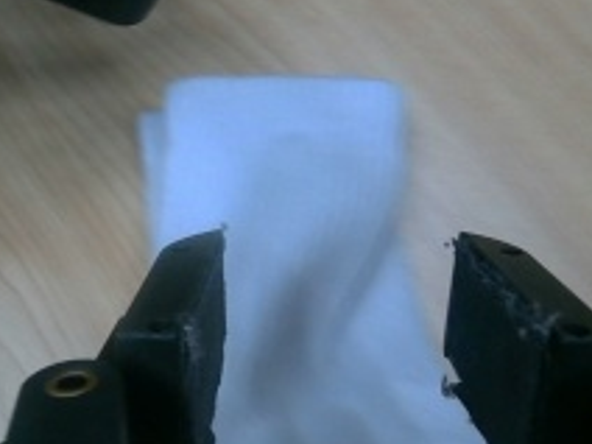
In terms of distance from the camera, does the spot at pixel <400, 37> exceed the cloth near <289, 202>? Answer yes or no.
Yes.
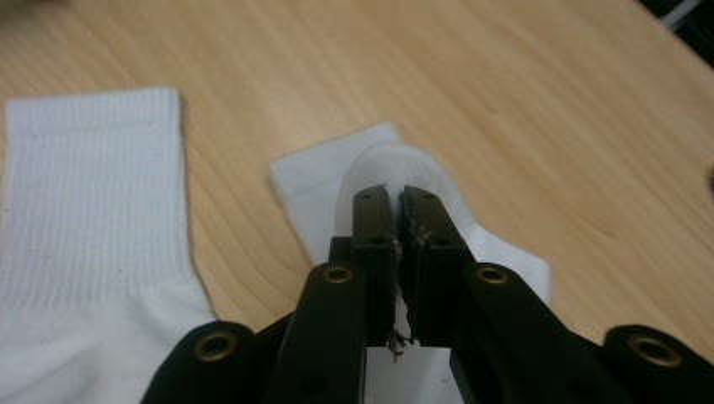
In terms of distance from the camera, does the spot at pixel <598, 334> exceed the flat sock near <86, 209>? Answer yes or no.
Yes.
